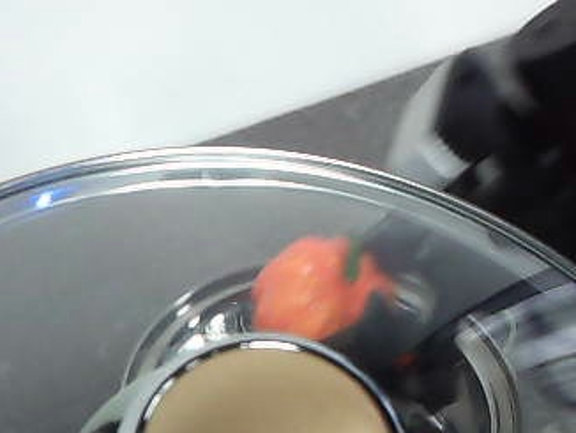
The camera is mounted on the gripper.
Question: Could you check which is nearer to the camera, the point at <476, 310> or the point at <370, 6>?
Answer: the point at <476, 310>

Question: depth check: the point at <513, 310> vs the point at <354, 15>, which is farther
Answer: the point at <354, 15>

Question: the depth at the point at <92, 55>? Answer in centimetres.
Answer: 77.6 cm

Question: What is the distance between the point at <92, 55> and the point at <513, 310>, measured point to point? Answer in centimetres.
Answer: 64.0 cm

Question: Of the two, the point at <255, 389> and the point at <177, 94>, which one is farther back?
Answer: the point at <177, 94>

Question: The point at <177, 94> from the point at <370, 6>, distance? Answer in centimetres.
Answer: 24.8 cm

